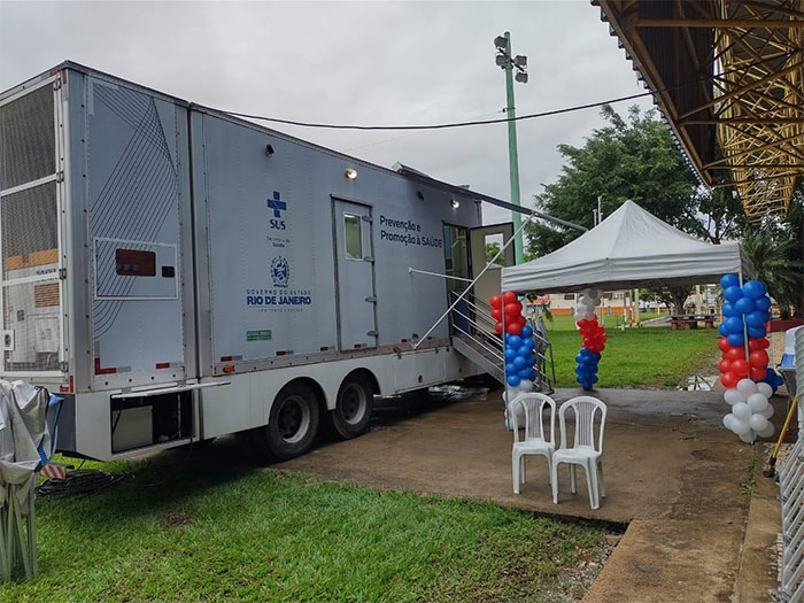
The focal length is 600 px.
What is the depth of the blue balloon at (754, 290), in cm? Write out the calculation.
Edges: (741, 290), (766, 290)
Real size ≈ 25.8 cm
Size in the image = 766 - 741 = 25 px
Distance from the camera = focal length × real size / size in the image = 600 × 25.8 / 25 = 619.2 cm
